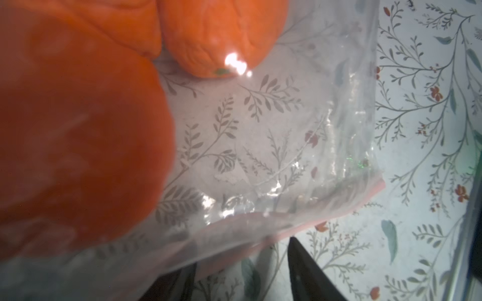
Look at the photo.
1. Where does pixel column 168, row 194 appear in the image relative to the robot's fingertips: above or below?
above
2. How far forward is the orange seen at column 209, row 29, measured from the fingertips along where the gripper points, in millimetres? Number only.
40
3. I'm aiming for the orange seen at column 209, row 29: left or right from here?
left
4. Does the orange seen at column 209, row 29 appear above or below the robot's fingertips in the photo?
above
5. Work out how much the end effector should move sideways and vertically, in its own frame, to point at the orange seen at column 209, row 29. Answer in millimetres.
left by 16, up by 100
